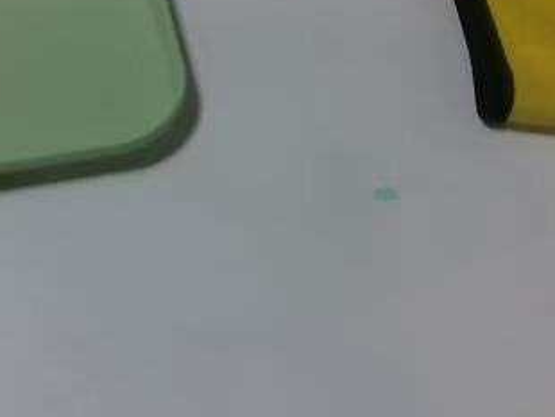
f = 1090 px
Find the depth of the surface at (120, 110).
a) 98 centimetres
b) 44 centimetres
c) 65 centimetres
b
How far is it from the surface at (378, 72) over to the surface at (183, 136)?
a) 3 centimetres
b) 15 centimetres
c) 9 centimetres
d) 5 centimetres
c
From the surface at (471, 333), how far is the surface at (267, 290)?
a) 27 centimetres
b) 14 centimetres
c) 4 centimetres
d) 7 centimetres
d
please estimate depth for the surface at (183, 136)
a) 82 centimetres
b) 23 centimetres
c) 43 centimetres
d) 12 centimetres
c
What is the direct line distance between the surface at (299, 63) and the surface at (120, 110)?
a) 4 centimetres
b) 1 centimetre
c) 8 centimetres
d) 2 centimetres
c
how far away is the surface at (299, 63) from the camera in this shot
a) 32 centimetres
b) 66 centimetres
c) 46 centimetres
c
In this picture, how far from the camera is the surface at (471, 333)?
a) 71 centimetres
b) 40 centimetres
b
